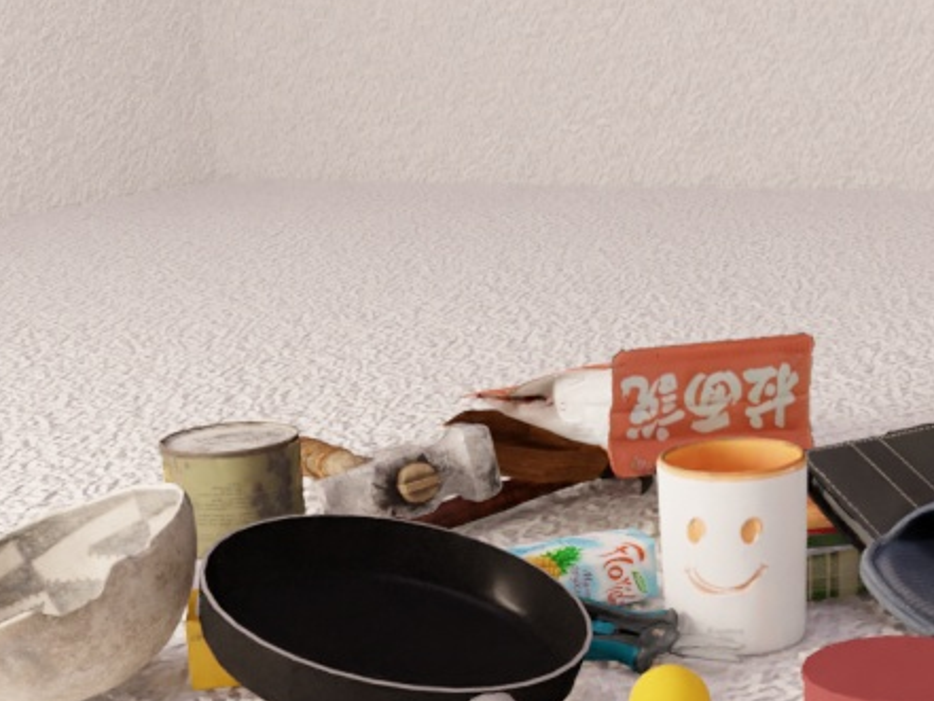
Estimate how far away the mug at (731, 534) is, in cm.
108.9
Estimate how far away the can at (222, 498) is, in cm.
125.3
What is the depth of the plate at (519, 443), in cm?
134.6
